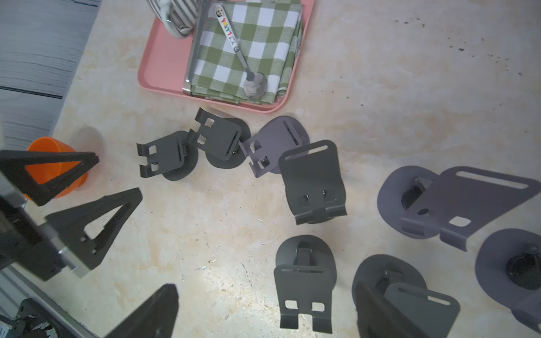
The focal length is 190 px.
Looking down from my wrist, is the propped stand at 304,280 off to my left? no
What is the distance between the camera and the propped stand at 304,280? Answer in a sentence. Relative to the camera, the propped stand at 304,280 sits at a depth of 19.2cm.
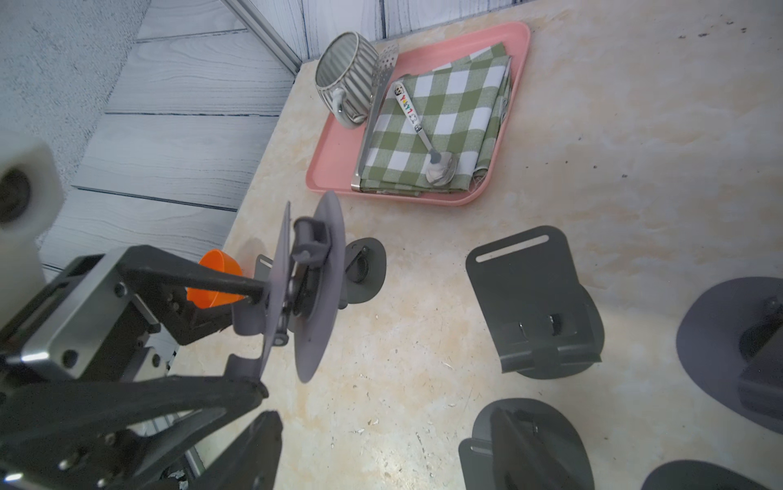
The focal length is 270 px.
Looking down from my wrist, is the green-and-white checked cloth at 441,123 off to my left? no
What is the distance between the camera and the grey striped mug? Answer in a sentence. Relative to the camera, the grey striped mug sits at a depth of 36.0cm.
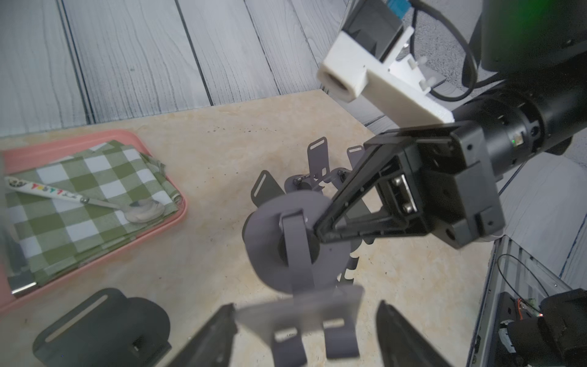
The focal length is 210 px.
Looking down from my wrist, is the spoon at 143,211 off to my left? yes
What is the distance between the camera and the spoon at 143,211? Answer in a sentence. Relative to the camera, the spoon at 143,211 sits at a depth of 28.8cm.
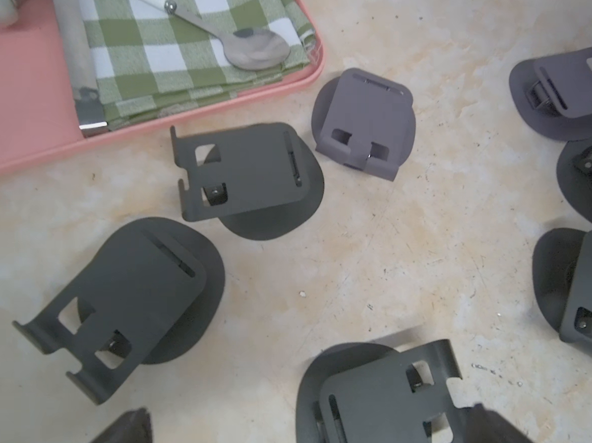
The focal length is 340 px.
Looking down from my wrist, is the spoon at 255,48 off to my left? yes
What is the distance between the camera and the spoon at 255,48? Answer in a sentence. Relative to the camera, the spoon at 255,48 sits at a depth of 24.7cm.
